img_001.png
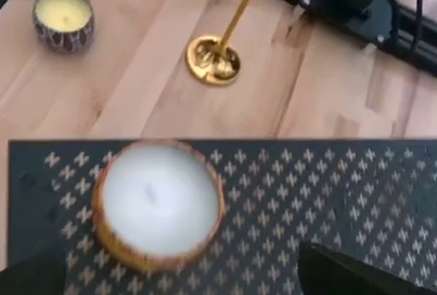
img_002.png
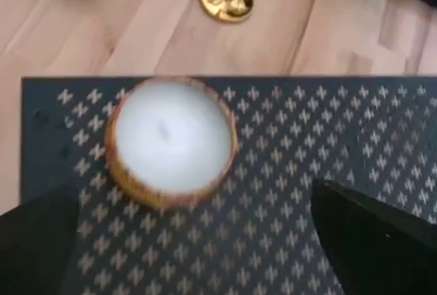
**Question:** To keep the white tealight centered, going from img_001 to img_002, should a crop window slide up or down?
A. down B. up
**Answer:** B

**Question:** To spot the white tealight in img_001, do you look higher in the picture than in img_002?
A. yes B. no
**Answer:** B

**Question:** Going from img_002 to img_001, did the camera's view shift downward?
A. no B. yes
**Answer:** A

